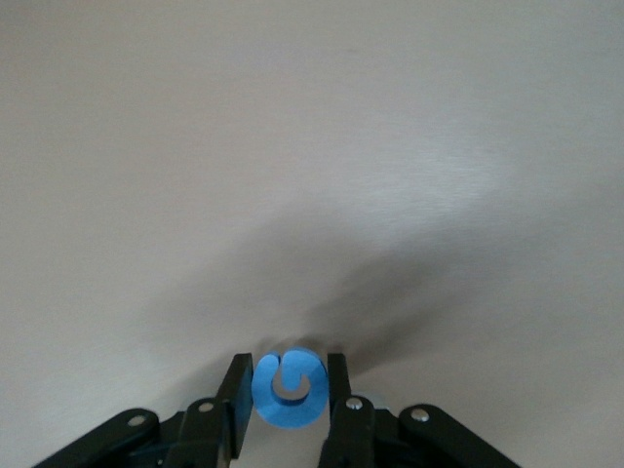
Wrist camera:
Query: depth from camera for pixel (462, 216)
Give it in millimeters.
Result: 165 millimeters from the camera.
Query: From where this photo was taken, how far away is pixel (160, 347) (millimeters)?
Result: It's about 185 millimeters away.
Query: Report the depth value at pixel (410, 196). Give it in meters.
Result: About 0.169 meters.
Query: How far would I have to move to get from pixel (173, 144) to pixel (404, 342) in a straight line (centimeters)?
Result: Around 14.5 centimeters, point to point.
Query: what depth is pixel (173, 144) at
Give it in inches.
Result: 7.4 inches or so.
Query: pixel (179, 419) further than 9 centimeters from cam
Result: Yep.
